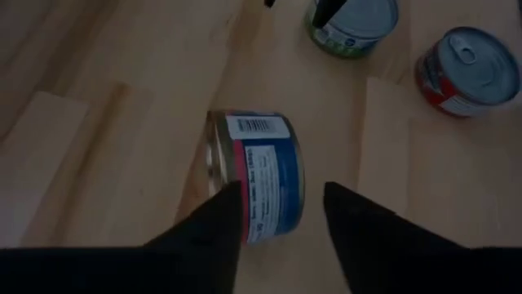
### Check the distance from my fingertips to the silver lid @ (479, 65).
0.269 m

### Check the distance from my fingertips to the blue-and-red labelled tin @ (253, 146).
0.034 m

### Check the distance from my fingertips to the green-labelled tin @ (364, 20).
0.217 m

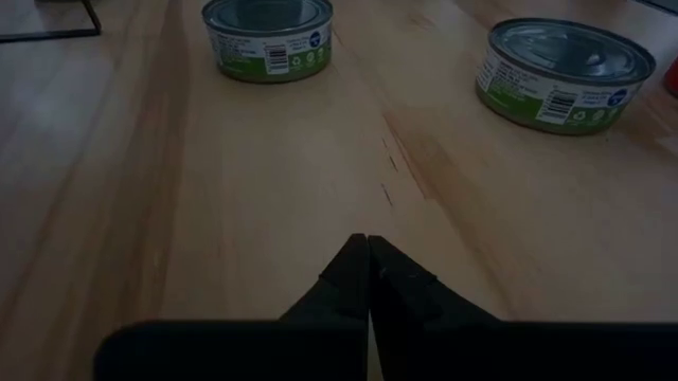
### Check the distance from my fingertips to the green-labelled tin @ (564, 74).
0.139 m

### Check the distance from my fingertips to the silver tin lid @ (573, 52).
0.174 m

